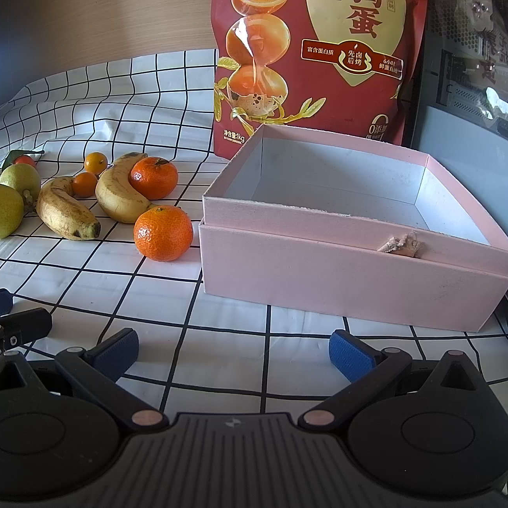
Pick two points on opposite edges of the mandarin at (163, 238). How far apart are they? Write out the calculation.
Actual size ≈ 3.9 cm
Endpoints: (163, 205), (163, 261)
Size in the image = 261 - 205 = 56 px
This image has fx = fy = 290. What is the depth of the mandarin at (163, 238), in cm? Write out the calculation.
Depth = focal length · actual size / size in the image = 290 · 3.9 / 56 = 20.2 cm
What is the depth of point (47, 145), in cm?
38.0
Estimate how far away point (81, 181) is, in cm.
28.8
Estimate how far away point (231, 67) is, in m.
0.308
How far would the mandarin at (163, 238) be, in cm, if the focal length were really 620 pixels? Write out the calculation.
Depth = focal length · actual size / size in the image = 620 · 3.9 / 56 = 43.2 cm
